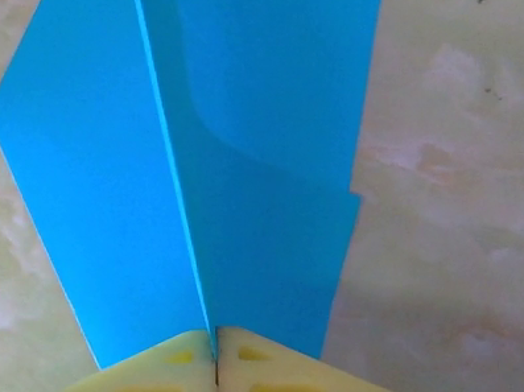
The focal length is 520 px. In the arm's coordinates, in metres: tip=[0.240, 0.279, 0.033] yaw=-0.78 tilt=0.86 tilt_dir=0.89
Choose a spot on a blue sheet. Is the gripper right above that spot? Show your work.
Blue sheet: pixel (229, 73)
Spot straight below the gripper: (227, 358)
Error right in the picture ≈ 0.003 m
Error up in the picture ≈ 0.071 m
Picture right, in the arm's axes = (cos(yaw), sin(yaw)) = (cos(-0.78), sin(-0.78)) = (0.711, -0.703)
Picture up, in the arm's axes = (-sin(yaw), cos(yaw)) = (0.703, 0.711)
Move = error right * picture right + error up * picture up = 0.003 * (0.711, -0.703) + 0.071 * (0.703, 0.711) = (0.052, 0.048) m
New position = tip + move = (0.240, 0.279) + (0.052, 0.048) = (0.292, 0.327) m
Distance to move = sqrt(0.052^2 + 0.048^2) = 0.071 m
Lined up (within 0.02 m)? 0.071 >= 0.02, so no
